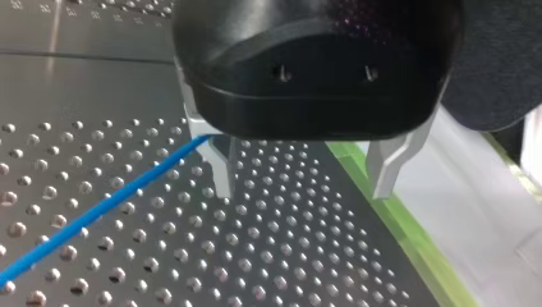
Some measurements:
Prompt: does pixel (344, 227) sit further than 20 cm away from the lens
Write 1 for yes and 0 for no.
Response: 1

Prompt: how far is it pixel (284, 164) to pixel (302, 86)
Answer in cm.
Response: 27.3 cm

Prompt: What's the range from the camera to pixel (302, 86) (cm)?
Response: 8.1 cm

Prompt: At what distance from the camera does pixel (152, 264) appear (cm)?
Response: 23.5 cm

